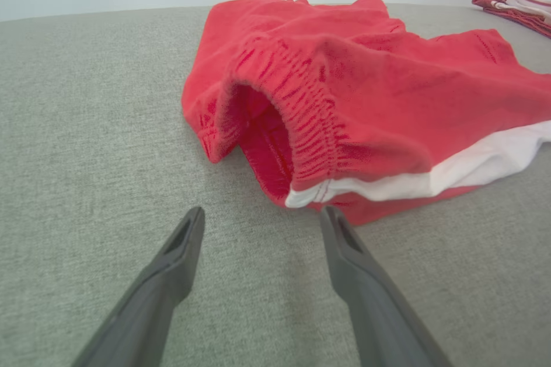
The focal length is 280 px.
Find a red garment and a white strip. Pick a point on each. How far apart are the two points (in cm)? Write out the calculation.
Red garment: at (342, 126), depth ≈ 9.6 cm
White strip: at (498, 156), depth ≈ 16.5 cm
Difference across the image ≈ 11.5 cm
Depth difference = 16.5 − 9.6 = 6.9 cm
Distance = √(difference across the image² + depth difference²) = √(11.5² + 6.9²) = 13.4 cm
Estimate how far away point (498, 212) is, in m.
0.16
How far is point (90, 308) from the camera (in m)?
0.11
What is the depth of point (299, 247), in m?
0.13
